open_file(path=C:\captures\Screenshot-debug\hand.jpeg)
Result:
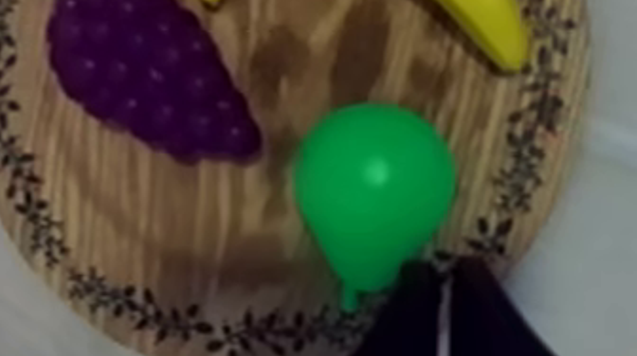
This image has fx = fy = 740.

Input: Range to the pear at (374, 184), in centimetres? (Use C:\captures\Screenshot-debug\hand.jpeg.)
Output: 31.1 centimetres
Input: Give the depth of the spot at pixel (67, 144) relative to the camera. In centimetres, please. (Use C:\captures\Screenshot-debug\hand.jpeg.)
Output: 38.1 centimetres
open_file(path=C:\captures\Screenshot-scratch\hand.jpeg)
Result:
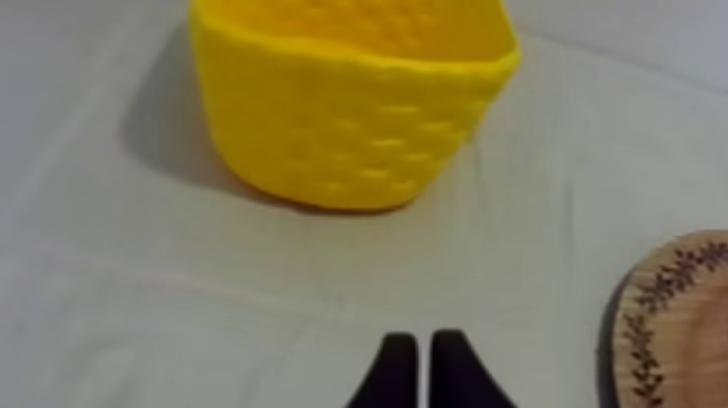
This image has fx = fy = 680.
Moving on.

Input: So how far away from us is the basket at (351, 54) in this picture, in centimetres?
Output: 33.9 centimetres
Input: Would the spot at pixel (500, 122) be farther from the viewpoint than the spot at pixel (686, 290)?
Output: yes
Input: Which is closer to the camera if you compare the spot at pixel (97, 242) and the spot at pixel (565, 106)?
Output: the spot at pixel (97, 242)
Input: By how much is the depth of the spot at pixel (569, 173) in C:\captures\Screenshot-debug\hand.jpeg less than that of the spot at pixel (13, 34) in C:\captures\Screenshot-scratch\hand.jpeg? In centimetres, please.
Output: 19.8 centimetres
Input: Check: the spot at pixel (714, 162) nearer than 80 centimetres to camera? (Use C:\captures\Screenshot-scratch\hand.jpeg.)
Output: yes
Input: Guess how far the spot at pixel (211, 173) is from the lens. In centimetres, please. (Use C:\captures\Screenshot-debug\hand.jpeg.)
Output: 37.8 centimetres
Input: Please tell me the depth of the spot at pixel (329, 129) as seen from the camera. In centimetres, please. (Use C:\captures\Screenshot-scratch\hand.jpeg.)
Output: 37.3 centimetres
